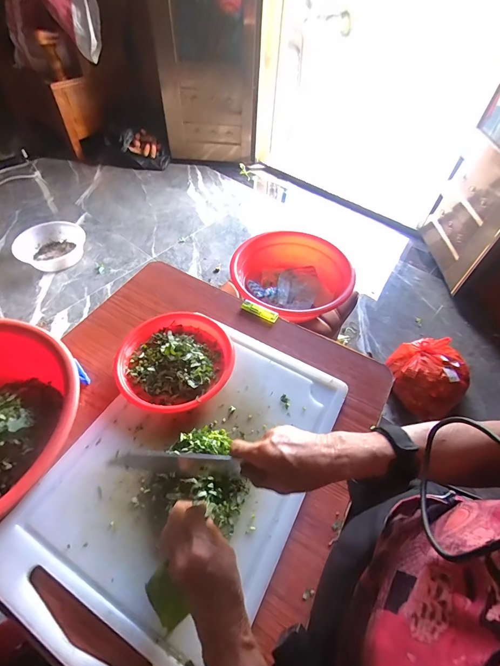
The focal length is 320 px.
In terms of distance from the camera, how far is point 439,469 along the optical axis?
0.358 meters

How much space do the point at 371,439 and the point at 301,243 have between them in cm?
75.5

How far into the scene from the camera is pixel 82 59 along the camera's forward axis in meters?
1.763

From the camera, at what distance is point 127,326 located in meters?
0.650

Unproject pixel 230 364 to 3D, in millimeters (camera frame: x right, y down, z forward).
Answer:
(-35, 54, 558)

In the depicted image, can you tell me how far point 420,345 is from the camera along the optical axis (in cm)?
123.0

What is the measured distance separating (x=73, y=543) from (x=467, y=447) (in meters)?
0.494

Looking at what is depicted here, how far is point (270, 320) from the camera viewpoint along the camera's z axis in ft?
2.255

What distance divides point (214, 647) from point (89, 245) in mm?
1689

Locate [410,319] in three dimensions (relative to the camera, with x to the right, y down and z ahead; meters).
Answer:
(0.808, -0.070, 1.605)

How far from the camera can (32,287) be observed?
4.479ft

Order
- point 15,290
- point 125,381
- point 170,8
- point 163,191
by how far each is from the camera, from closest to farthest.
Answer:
point 125,381
point 15,290
point 170,8
point 163,191

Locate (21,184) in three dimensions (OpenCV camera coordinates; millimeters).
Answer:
(-1383, -896, 1923)

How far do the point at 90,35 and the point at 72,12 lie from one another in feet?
0.400

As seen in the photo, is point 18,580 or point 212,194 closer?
point 18,580

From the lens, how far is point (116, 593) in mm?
384

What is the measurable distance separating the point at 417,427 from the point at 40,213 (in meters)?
2.024

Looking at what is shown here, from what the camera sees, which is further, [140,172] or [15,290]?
[140,172]

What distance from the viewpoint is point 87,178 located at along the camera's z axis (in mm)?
2047

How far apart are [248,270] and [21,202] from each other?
1.633 metres

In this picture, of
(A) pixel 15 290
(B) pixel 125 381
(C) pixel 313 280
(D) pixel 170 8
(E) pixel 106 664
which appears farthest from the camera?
(D) pixel 170 8

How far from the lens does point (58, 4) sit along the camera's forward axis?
1471 mm

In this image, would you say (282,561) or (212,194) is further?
(212,194)
